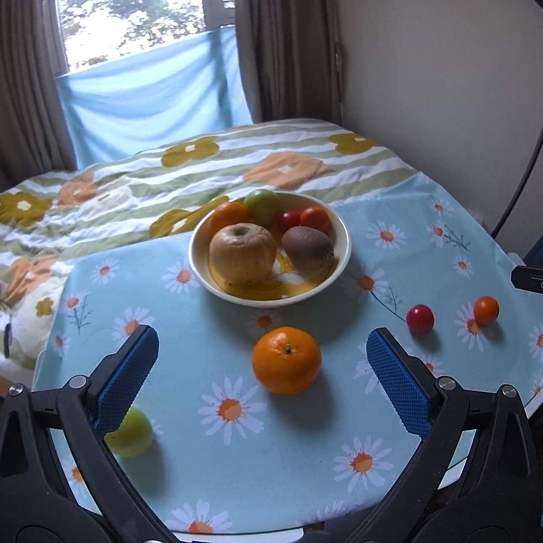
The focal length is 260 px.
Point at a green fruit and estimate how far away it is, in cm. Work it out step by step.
Location: (264, 206)
Edge pixels: (256, 190), (272, 223)
Span in pixels = sqrt((272 - 256)^2 + (223 - 190)^2) = 37 px
True span ≈ 5.1 cm
Distance from the camera = focal length * true span / span in pixels = 260 * 5.1 / 37 = 35.8 cm
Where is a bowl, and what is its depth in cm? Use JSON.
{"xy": [297, 202], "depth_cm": 37.0}
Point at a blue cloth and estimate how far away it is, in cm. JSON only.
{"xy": [181, 89], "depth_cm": 121.2}
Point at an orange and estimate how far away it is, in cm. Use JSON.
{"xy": [287, 355], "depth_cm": 19.3}
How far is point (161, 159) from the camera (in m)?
1.01
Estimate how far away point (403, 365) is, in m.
0.08
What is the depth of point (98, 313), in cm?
29.1
